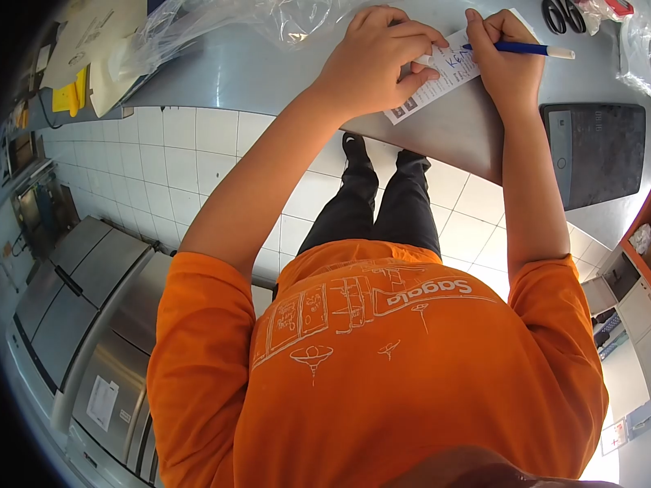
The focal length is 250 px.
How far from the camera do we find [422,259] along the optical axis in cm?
48.4

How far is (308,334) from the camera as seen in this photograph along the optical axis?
0.177 meters

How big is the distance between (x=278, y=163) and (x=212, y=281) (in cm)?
12.0

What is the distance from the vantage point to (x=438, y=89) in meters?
0.215

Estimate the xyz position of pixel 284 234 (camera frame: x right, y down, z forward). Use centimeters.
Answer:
(-24.8, -5.4, 150.8)

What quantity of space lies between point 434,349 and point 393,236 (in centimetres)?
41.5

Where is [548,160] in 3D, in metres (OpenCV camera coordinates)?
(0.237, -0.094, 0.178)

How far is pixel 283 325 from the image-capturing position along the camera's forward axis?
0.184 meters

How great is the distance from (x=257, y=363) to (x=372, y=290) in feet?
0.382

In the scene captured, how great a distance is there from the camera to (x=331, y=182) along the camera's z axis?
126.6 cm

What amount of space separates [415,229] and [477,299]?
0.389m

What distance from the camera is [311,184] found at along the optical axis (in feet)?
4.240

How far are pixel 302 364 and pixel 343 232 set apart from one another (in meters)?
0.518

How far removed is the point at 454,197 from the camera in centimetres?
117.7

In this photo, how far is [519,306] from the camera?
0.215 m

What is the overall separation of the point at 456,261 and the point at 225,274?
1.437 meters

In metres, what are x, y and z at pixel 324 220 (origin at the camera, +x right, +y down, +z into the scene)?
(-0.004, -0.066, 0.700)

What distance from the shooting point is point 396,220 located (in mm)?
608
